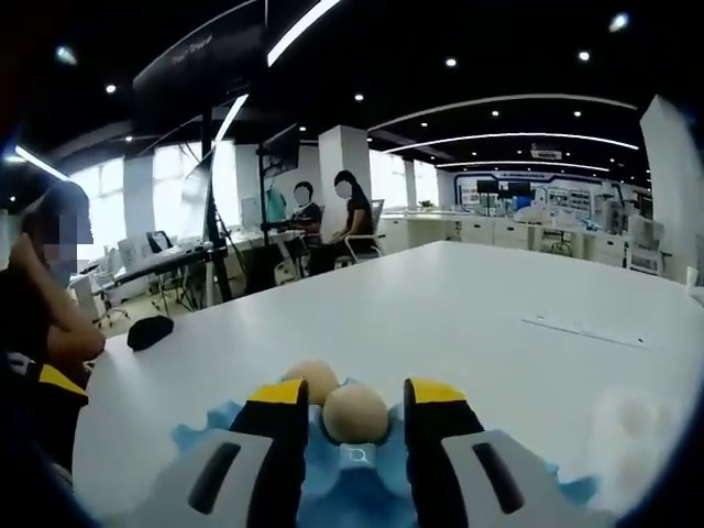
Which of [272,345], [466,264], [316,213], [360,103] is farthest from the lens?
[360,103]

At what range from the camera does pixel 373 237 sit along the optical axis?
2117 mm

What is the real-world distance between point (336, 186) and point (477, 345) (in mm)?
2172

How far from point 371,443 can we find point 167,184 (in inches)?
188.08

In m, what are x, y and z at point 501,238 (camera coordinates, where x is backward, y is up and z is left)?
(-2.129, 0.374, -1.558)

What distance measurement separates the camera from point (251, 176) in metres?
4.066

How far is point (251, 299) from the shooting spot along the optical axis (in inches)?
17.61

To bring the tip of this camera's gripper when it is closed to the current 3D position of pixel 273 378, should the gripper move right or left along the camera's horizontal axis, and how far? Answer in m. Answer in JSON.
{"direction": "left", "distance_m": 0.098}

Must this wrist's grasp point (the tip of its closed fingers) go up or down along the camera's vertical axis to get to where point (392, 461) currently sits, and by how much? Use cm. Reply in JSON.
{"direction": "down", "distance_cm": 4.5}

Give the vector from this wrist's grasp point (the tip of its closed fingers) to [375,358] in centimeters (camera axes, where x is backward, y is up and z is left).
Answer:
(-12.0, -4.0, -1.1)

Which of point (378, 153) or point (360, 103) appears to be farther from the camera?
point (378, 153)

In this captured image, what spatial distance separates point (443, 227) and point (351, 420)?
12.488 feet

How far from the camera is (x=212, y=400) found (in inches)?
6.87

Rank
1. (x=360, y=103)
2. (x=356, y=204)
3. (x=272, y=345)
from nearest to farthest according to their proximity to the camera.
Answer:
1. (x=272, y=345)
2. (x=356, y=204)
3. (x=360, y=103)

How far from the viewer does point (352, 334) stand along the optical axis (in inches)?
11.81

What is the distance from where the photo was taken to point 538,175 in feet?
14.992

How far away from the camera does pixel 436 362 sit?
22.7 cm

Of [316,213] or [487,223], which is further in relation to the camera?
[316,213]

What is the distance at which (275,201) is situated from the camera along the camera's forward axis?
154.3 centimetres

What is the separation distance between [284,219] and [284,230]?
56.7 centimetres

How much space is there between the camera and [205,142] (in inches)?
20.42

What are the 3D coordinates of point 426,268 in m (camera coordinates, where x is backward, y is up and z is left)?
(-0.577, 0.010, -0.180)

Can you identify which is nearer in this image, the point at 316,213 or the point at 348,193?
the point at 348,193

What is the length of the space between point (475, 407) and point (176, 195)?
4.744m

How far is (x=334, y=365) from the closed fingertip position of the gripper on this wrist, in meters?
0.125

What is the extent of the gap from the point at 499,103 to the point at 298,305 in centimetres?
461.1

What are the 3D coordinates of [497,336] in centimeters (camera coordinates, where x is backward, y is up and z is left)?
(-25.3, -8.2, -18.4)
